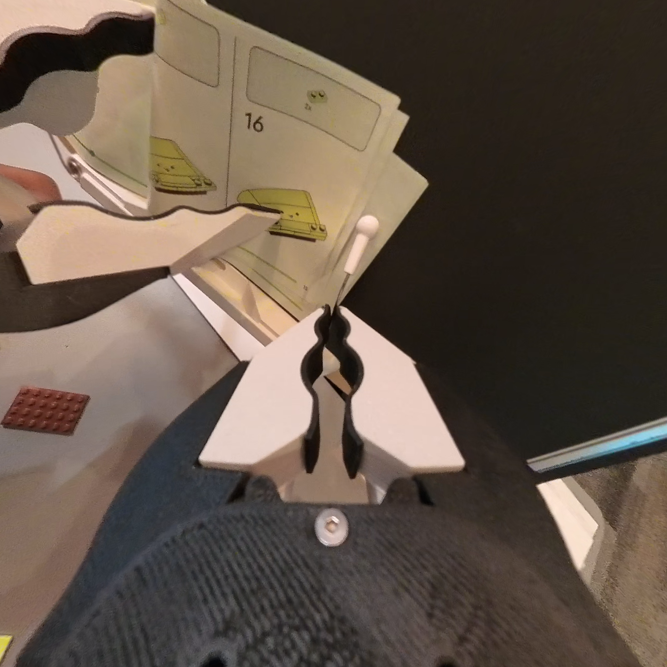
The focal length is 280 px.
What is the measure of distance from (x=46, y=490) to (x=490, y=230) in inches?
13.63

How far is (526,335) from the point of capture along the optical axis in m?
0.12

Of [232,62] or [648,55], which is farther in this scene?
[232,62]

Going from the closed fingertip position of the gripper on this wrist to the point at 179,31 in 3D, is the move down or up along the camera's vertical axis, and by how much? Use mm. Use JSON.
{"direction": "up", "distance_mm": 108}

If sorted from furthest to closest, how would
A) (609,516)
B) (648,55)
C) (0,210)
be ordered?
1. (609,516)
2. (0,210)
3. (648,55)

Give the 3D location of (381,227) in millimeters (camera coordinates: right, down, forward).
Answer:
(22, -48, 126)

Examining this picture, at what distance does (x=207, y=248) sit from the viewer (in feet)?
0.41

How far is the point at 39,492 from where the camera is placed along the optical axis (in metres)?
0.22

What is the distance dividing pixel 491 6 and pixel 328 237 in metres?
0.09

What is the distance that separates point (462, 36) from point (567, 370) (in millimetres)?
125

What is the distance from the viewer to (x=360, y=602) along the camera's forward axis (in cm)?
4.1

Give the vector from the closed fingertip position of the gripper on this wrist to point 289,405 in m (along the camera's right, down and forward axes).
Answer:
(-0.012, 0.035, -0.074)

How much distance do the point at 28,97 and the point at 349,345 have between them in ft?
0.53

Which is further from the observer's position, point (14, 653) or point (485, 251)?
point (14, 653)

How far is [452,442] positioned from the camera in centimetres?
6.9

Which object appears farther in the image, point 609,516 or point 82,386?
point 609,516

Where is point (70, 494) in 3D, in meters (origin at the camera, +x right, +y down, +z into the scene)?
(-0.209, 0.128, 0.223)

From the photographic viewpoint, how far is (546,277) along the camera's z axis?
0.10 meters

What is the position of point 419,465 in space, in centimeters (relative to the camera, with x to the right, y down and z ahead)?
(2.0, 3.0, 6.4)

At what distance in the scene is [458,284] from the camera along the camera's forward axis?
0.12m

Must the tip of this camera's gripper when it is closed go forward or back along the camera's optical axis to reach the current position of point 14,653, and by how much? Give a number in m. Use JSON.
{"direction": "forward", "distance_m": 0.033}

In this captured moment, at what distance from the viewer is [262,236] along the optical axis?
15.4 cm

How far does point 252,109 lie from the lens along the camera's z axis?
123 millimetres

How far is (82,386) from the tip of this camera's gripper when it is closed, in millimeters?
253

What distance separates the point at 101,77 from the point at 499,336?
24.0 cm

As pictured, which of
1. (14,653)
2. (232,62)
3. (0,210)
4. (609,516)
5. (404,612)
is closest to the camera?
(404,612)
